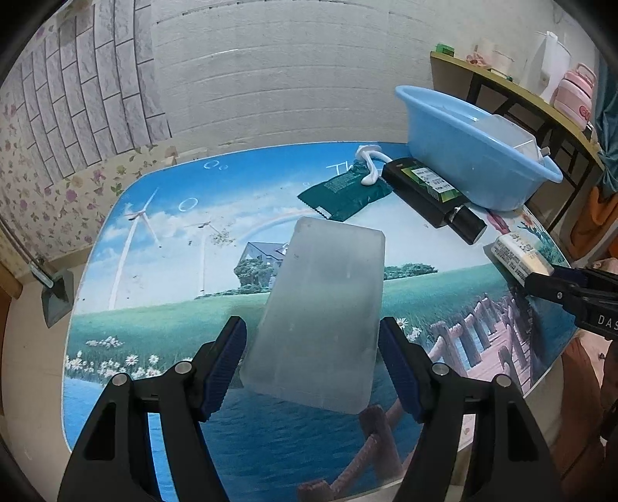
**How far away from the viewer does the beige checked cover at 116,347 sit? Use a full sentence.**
This image doesn't seem to have a beige checked cover in it.

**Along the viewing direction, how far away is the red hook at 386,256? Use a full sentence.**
I don't see any red hook in this image.

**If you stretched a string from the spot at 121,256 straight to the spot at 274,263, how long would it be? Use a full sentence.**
The spot at 121,256 and the spot at 274,263 sit about 152 millimeters from each other.

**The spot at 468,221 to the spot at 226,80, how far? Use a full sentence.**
The Euclidean distance from the spot at 468,221 to the spot at 226,80 measures 687 millimeters.

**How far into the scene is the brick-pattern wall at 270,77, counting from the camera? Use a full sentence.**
The camera sees the brick-pattern wall at 270,77 at a depth of 532 millimeters.

